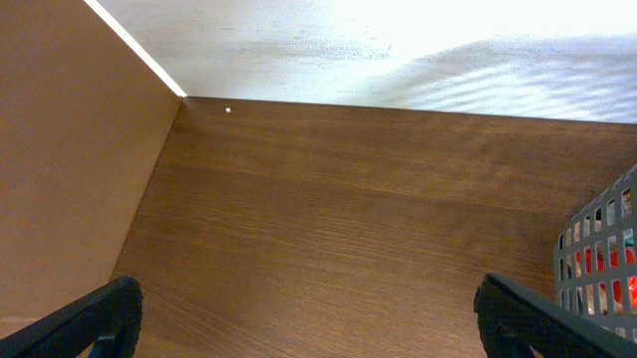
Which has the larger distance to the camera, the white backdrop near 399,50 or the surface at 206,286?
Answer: That would be the surface at 206,286.
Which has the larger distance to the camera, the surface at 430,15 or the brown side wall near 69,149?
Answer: The brown side wall near 69,149, I'd say.
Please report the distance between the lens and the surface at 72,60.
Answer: I'd estimate 43.2 centimetres.
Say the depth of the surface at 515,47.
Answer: Maybe 36.6 centimetres.
